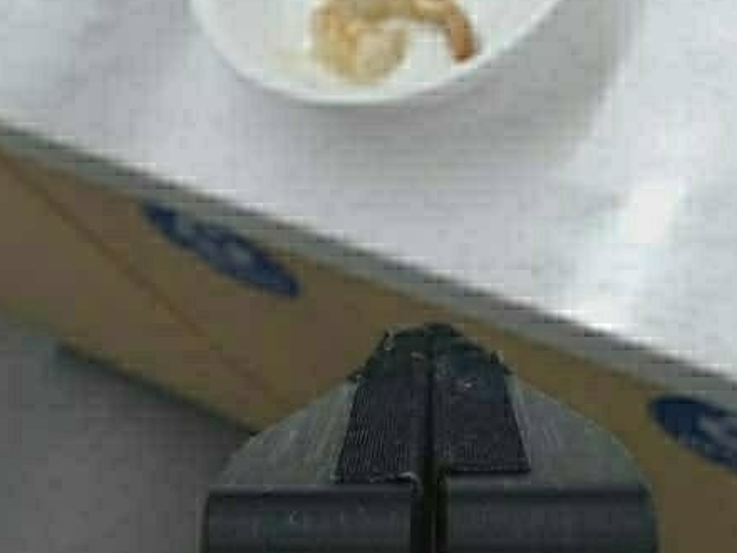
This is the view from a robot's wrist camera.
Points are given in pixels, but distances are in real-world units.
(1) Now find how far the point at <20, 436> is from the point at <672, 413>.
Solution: 1073 millimetres.
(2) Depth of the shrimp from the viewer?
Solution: 403 millimetres.
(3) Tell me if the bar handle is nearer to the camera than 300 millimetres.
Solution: No bar handle visible.
